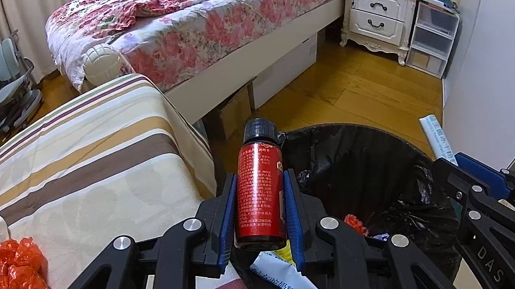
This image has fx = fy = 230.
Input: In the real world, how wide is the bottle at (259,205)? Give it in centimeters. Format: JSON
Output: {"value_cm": 2.1}
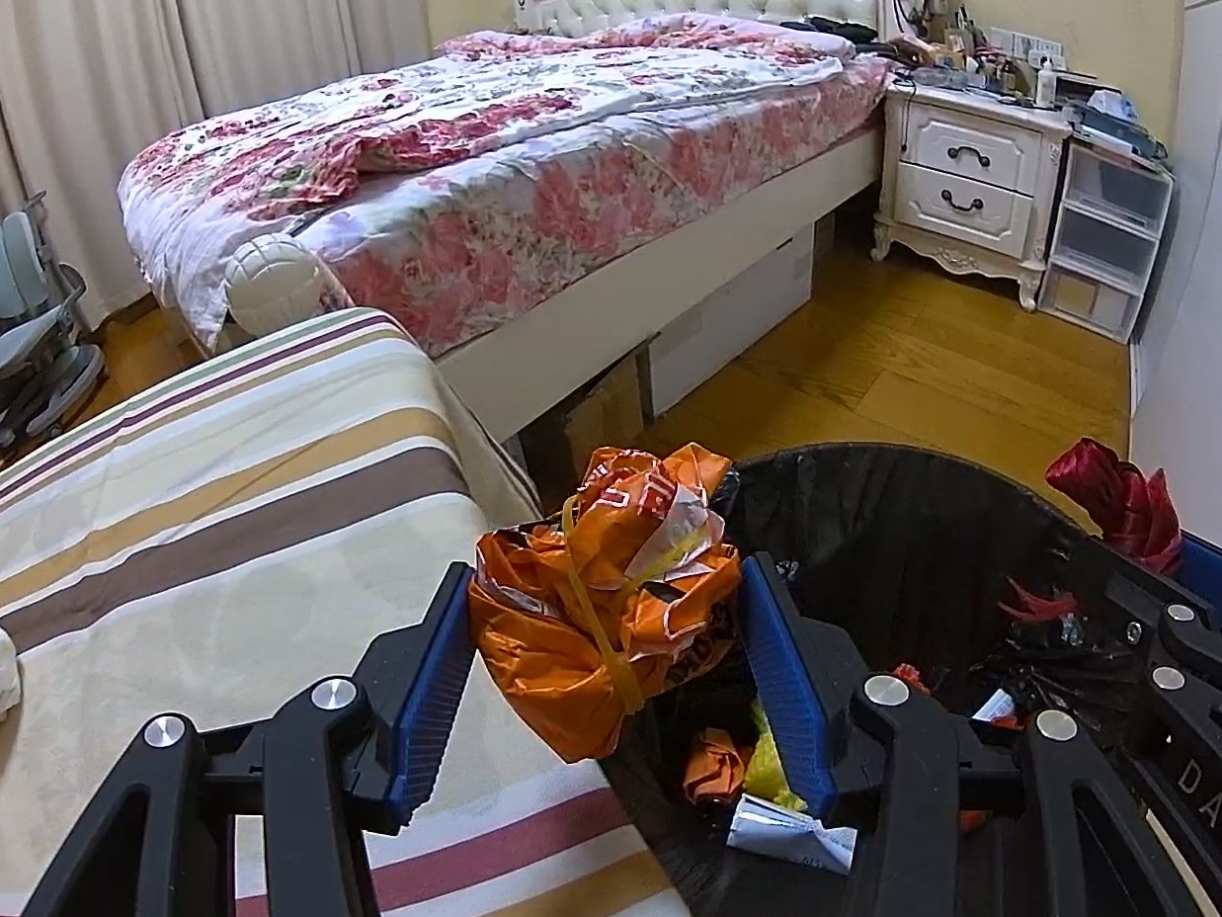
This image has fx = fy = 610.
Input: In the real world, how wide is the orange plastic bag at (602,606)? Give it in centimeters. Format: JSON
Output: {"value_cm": 5.0}
